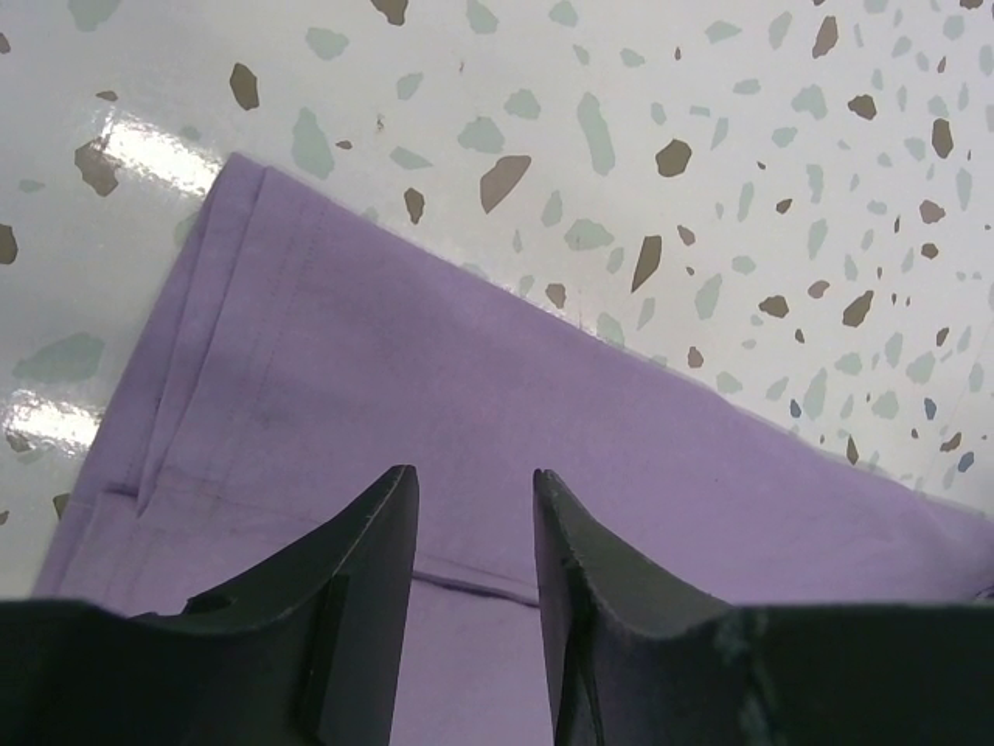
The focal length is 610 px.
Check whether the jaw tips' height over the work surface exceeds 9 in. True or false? False
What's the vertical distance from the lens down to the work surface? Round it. 9 in
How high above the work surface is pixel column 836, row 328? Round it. 0 in
